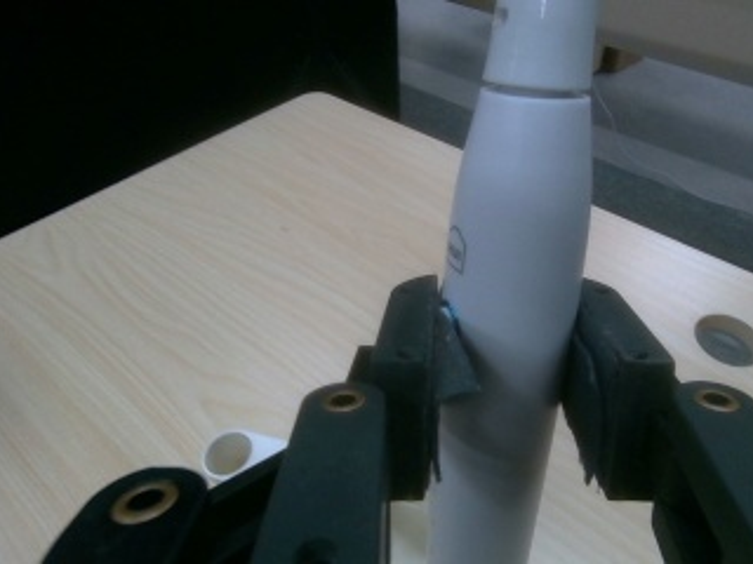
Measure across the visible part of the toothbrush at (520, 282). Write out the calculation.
True span ≈ 2.4 cm
Endpoints: (443, 273), (579, 289)
Span in pixels = √((579 - 443)² + (289 - 273)²) = 137 px
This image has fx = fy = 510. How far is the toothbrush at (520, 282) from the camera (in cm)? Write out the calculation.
Distance from the camera = focal length · true span / span in pixels = 510 · 2.4 / 137 = 8.9 cm
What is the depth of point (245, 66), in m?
0.882
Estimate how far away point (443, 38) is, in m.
2.291
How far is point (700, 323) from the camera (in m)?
0.397
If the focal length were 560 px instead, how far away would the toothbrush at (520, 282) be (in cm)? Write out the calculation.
Distance from the camera = focal length · true span / span in pixels = 560 · 2.4 / 137 = 9.8 cm
